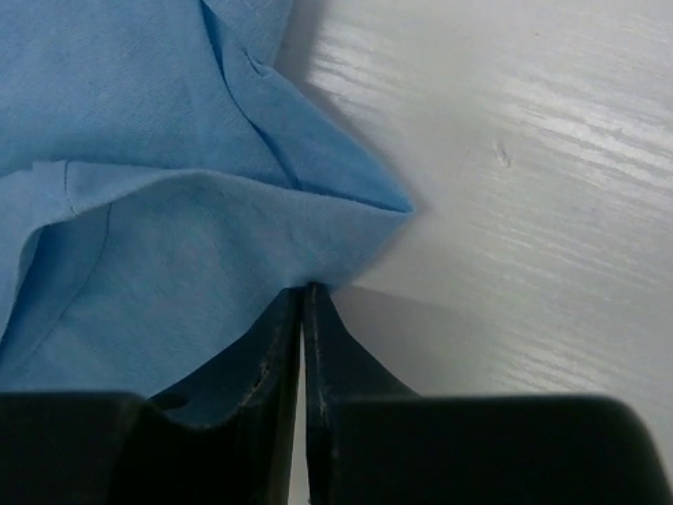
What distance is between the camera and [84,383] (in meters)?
0.168

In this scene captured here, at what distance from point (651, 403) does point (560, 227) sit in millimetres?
51

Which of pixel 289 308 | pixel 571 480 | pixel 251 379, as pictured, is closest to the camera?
pixel 571 480

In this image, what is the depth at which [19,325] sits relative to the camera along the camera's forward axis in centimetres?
16.5

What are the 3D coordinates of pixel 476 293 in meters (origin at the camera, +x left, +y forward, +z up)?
(-0.036, 0.144, -0.010)

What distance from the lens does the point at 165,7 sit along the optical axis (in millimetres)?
138

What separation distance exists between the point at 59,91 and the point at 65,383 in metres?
0.088

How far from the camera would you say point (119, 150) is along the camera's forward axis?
15.0 centimetres

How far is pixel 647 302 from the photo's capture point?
0.138 m

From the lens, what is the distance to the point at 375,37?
0.133 m

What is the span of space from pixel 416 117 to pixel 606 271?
0.061m

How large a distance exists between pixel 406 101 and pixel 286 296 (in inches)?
2.22

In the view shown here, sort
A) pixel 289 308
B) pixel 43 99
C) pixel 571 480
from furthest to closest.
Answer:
1. pixel 43 99
2. pixel 289 308
3. pixel 571 480

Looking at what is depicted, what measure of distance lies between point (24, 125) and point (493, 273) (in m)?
0.135

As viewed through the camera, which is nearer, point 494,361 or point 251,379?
point 251,379

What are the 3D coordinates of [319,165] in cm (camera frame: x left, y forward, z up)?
(0.4, 14.2, 2.3)

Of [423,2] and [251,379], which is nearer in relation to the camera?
[251,379]

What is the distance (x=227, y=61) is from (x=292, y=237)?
0.158ft

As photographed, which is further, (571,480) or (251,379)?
(251,379)

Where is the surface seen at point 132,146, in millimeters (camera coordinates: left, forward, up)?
(56, 148, 29)

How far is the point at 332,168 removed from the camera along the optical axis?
5.58 inches

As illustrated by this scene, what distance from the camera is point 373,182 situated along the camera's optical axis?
14.0 centimetres

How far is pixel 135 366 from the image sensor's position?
163 millimetres
